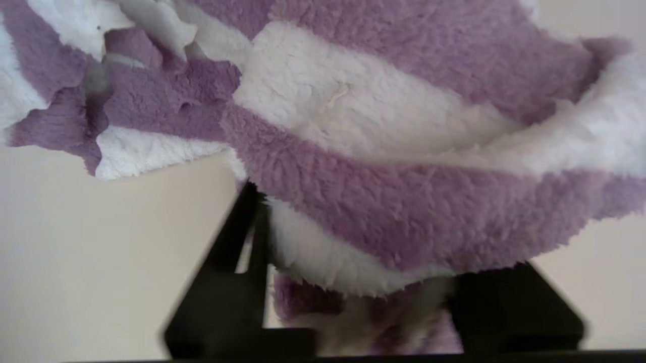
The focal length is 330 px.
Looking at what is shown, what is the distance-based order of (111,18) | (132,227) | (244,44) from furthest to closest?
(132,227) > (244,44) > (111,18)

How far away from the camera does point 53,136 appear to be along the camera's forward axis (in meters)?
0.12

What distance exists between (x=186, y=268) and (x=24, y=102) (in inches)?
3.48

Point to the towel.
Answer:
[378,201]

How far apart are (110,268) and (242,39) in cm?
12.0

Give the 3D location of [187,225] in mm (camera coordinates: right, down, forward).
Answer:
(-61, 19, 146)

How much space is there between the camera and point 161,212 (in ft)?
0.47

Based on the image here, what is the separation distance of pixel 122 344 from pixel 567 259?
0.23 m

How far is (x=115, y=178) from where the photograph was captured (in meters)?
0.13

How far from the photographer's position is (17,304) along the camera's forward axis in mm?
150

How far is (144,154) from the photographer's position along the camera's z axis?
13.0 centimetres

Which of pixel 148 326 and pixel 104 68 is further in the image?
pixel 148 326

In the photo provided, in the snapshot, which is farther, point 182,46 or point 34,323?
point 34,323

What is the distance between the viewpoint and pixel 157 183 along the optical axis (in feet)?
0.46

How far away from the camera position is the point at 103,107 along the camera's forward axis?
0.413 ft

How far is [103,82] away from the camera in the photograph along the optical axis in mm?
121

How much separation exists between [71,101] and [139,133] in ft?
0.08

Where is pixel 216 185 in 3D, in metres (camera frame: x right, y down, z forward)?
(-0.047, 0.001, 0.142)
